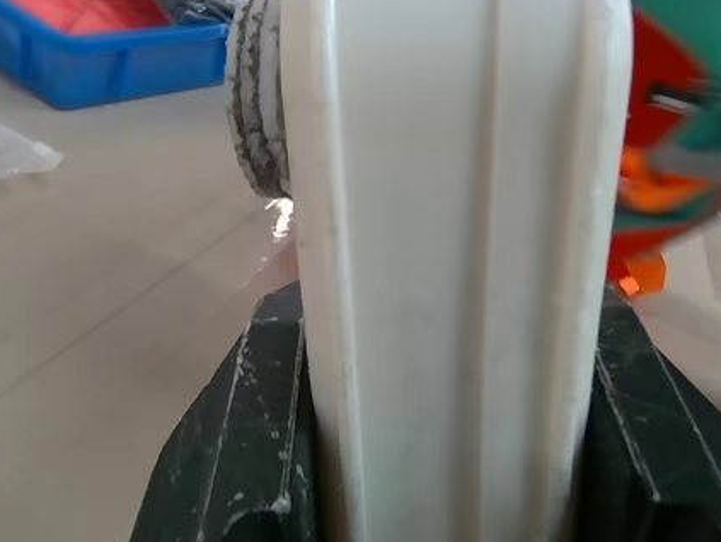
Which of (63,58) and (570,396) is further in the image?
(63,58)

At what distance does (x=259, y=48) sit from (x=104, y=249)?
34.2cm

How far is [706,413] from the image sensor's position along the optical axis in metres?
0.06

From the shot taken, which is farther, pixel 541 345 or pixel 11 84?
pixel 11 84

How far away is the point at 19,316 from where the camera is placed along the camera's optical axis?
0.32 meters

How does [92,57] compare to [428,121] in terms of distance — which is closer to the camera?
[428,121]

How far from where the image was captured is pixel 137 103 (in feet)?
1.84

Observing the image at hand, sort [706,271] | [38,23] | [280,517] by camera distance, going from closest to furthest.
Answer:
[280,517]
[38,23]
[706,271]

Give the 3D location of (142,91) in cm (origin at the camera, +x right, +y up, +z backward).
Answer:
(-18.5, 15.4, -57.0)

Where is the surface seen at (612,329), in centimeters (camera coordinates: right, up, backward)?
(2.7, -0.6, -7.2)

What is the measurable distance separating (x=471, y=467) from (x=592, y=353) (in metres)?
0.01

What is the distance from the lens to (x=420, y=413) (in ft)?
0.20

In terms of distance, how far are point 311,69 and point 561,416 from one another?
0.125 feet

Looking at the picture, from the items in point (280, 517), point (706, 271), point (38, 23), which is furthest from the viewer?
point (706, 271)

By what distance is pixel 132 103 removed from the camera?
22.05 inches

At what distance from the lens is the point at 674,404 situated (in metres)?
0.06

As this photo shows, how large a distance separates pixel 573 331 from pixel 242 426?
0.102ft

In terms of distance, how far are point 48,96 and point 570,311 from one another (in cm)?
52.5

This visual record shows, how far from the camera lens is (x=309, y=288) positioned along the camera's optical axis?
0.06 metres

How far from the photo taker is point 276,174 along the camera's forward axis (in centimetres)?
6.8

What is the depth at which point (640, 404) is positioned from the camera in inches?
2.44

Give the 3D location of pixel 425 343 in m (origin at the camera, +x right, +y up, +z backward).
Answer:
(0.006, -0.006, -0.060)
